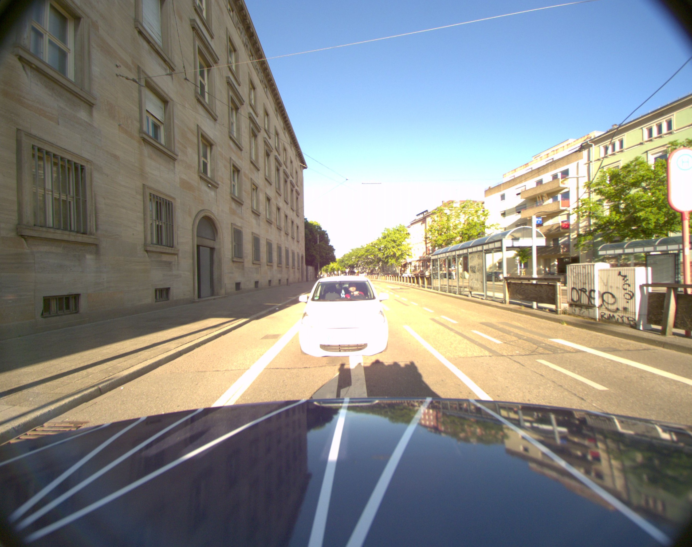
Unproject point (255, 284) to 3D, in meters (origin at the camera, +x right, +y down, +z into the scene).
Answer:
(-7.40, 0.69, 19.68)

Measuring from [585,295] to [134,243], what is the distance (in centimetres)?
1391

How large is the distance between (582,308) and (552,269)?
110 ft

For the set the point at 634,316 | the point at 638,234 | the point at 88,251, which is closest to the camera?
the point at 634,316

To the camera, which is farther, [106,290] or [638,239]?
[638,239]

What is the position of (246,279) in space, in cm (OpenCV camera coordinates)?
(-732, 23, 1759)

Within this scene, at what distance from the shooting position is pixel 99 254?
287 inches

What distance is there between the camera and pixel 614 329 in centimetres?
564

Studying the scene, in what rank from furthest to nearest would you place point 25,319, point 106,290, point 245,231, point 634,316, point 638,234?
point 638,234, point 245,231, point 106,290, point 25,319, point 634,316

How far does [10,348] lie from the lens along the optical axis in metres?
5.18

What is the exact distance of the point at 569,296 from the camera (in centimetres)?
674

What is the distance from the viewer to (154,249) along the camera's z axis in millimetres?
9557

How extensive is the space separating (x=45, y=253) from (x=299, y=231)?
104 ft

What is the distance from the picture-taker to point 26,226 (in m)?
5.61

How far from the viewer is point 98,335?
20.9ft

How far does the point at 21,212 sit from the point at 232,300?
30.0 feet

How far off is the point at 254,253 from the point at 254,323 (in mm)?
11748

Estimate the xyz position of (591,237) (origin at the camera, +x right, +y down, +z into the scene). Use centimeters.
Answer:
(2817, -452, 2800)

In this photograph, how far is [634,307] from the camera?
5.23 meters

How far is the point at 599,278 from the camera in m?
5.93

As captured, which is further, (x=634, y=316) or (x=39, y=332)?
(x=39, y=332)

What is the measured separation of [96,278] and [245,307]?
526 centimetres

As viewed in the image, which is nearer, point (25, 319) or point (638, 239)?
point (25, 319)
